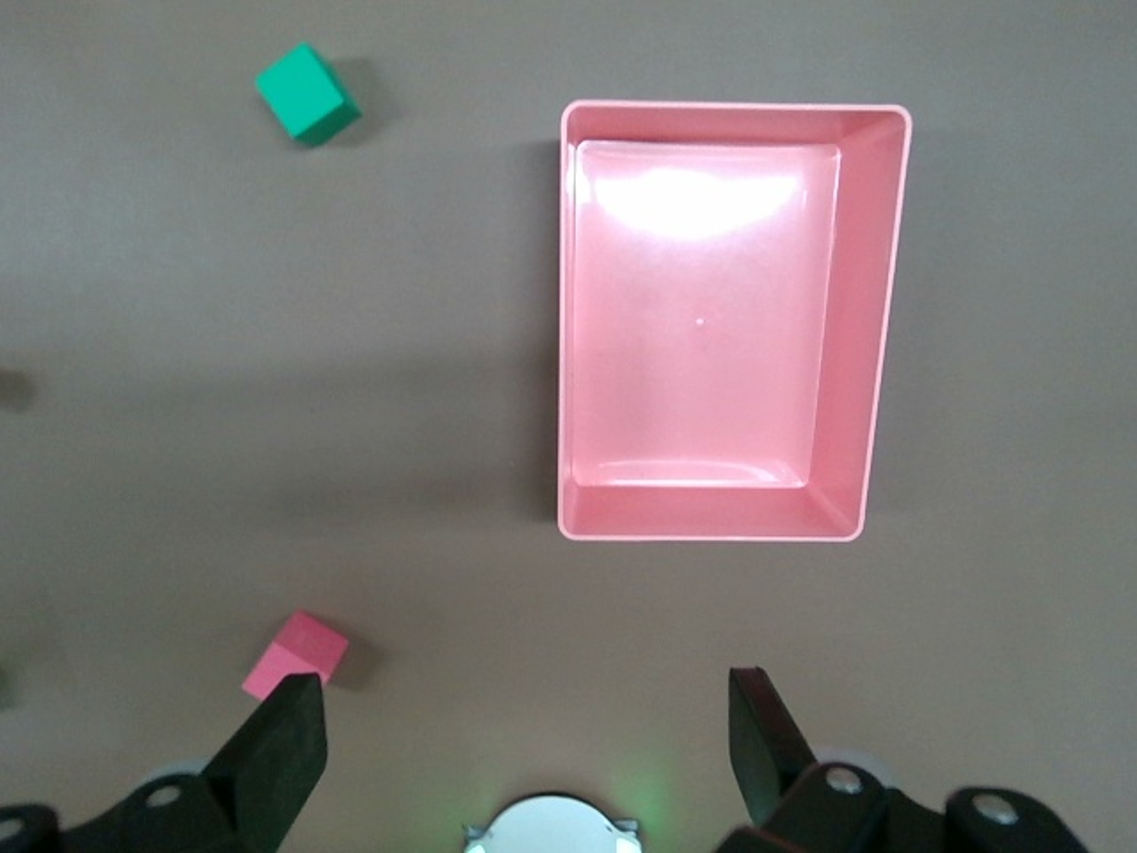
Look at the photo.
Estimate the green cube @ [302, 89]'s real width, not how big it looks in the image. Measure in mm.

roughly 55 millimetres

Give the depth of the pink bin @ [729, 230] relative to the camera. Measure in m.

The pink bin @ [729, 230] sits about 0.578 metres away.

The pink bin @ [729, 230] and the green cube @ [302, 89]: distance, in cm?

Looks like 35.1 centimetres.

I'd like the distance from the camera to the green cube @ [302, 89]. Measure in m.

That's 0.507 metres.

